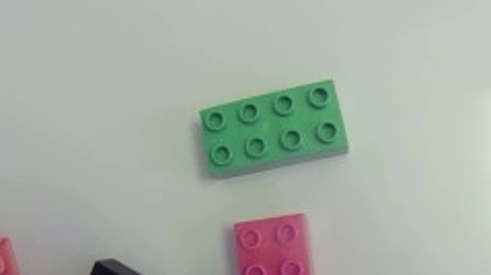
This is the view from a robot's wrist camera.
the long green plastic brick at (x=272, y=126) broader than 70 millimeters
nope
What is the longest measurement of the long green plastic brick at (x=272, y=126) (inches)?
2.5
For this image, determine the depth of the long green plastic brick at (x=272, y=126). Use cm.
20.0
